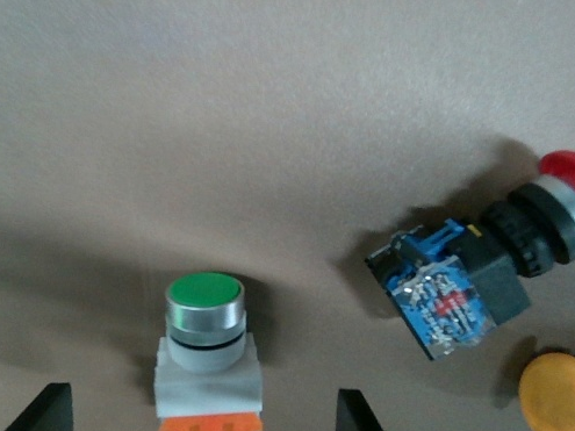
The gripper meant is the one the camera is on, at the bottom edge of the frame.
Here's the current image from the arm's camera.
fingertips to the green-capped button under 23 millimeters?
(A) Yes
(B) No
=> B
